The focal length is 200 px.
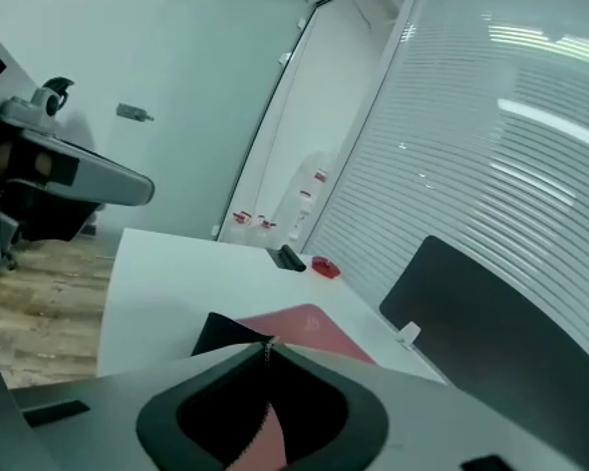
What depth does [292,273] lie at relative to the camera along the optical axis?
537mm

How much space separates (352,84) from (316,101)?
0.520 metres

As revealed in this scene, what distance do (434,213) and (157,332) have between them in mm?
640

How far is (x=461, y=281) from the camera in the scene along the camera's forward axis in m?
0.385

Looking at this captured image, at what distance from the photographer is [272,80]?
1294 millimetres

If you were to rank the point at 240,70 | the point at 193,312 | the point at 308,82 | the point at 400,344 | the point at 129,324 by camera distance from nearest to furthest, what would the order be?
the point at 129,324 < the point at 193,312 < the point at 400,344 < the point at 240,70 < the point at 308,82

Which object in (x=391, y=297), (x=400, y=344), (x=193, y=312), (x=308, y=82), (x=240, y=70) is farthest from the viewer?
(x=308, y=82)

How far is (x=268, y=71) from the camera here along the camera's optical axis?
1247 millimetres

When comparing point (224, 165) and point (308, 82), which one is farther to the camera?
point (308, 82)

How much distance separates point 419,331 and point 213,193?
148.5 centimetres

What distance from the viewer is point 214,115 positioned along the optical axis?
3.981ft

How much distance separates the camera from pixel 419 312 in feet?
1.434

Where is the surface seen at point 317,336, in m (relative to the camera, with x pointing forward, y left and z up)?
(0.344, -0.045, -0.182)

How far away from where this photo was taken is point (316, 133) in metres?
1.944

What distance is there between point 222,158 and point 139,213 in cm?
72.3

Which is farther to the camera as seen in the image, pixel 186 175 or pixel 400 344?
pixel 186 175

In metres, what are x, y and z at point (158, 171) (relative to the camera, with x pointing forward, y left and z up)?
(1.178, 0.913, 0.445)

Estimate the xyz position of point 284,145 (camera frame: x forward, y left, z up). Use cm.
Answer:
(183.6, 8.5, 85.4)

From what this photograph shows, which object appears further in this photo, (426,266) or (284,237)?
(284,237)

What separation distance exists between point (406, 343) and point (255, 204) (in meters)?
1.735

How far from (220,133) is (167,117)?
36.7cm

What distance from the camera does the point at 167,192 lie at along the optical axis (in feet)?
4.152

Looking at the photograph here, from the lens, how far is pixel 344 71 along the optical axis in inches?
67.85
